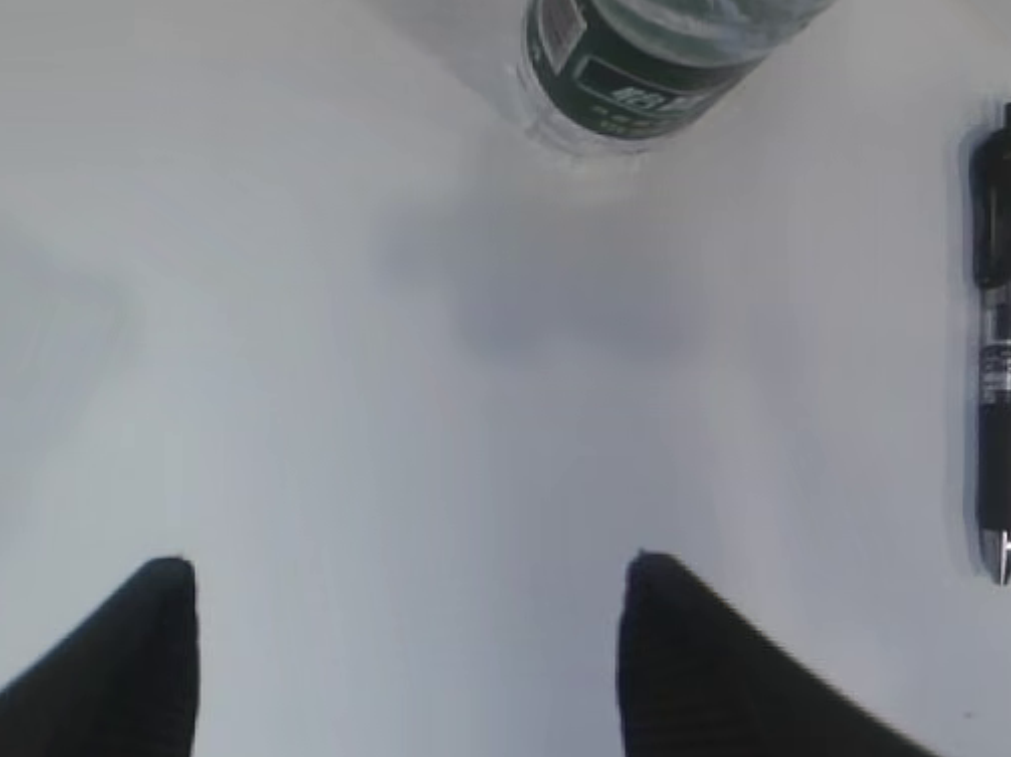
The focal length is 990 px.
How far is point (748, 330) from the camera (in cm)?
28.8
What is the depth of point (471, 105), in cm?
28.7
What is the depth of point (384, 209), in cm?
28.3
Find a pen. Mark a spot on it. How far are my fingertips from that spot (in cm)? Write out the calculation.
Where the fingertips would meet: pixel (410, 627), depth ≈ 12.0 cm
Pen: pixel (999, 348), depth ≈ 29.1 cm
Ahead = object depth − fingertip depth = 29.1 − 12.0 = 17.1 cm
Right of the fingertips ≈ 17.5 cm
Down from the fingertips ≈ -3.7 cm
Total distance = √(ahead² + right² + down²) = √(17.1² + 17.5² + (-3.7)²) = 24.7 cm
